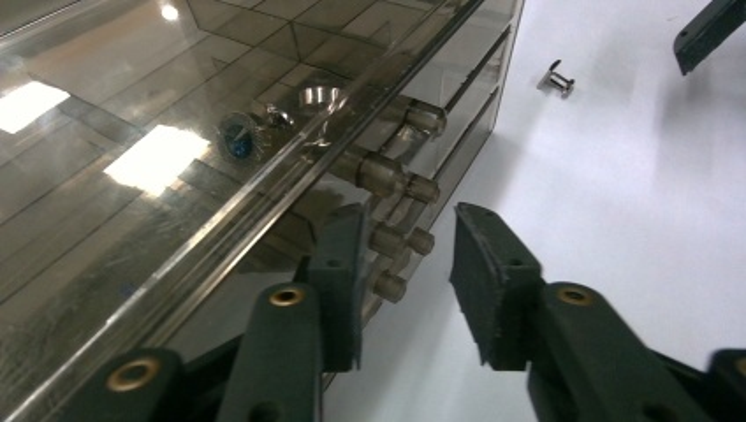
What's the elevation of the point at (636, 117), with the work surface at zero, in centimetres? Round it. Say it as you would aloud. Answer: Zero centimetres.
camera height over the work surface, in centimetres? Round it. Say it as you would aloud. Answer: Seventeen centimetres.
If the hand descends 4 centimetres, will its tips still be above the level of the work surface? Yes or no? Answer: Yes.
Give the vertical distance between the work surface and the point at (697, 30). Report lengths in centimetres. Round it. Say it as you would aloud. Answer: Five centimetres.
